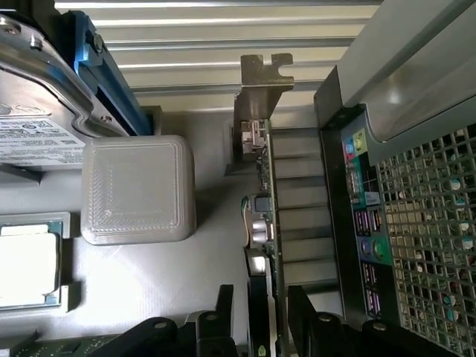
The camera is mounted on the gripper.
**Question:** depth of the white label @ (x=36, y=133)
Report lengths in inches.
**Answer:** around 5.2 inches

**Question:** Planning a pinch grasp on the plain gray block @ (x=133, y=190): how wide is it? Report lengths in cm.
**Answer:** around 2.8 centimetres

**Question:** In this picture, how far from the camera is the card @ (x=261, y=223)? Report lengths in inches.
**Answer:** around 5.7 inches

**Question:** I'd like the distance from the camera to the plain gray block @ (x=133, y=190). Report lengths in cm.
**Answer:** around 7.4 centimetres

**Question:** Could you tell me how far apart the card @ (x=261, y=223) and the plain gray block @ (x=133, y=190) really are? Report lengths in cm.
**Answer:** around 8.2 centimetres

